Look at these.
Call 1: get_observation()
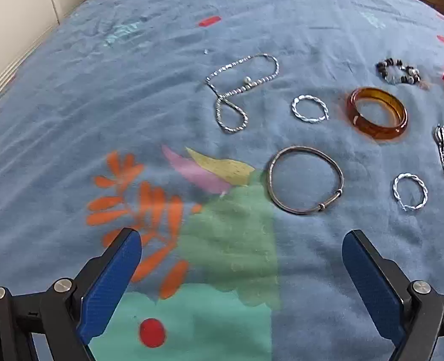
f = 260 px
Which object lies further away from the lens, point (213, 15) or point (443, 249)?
Point (213, 15) is further away.
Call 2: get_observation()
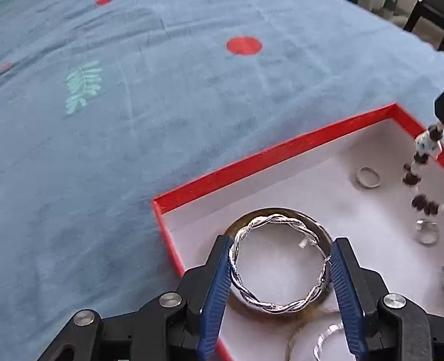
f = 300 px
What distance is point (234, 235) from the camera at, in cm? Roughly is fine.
Looks like 19 cm.
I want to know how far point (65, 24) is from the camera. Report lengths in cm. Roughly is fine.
The depth is 45 cm.
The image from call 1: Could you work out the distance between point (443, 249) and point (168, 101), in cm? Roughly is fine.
Looks like 32 cm.
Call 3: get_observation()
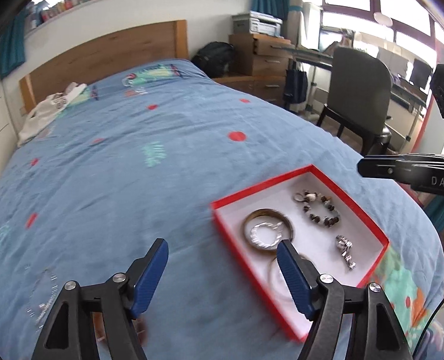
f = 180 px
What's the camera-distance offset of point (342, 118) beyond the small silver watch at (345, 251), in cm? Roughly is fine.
Point (342, 118) is farther by 66 cm.
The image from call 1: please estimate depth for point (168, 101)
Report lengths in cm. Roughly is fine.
About 29 cm from the camera.
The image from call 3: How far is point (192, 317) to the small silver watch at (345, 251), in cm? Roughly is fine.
The distance is about 23 cm.
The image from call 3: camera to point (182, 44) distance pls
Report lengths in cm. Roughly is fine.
Point (182, 44) sits about 125 cm away.
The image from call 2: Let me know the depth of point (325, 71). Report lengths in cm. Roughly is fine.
I'd estimate 29 cm.
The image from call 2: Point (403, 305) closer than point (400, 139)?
yes
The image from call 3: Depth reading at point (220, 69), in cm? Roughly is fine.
Around 136 cm.
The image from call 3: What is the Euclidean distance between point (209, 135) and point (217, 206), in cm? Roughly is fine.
Roughly 25 cm.
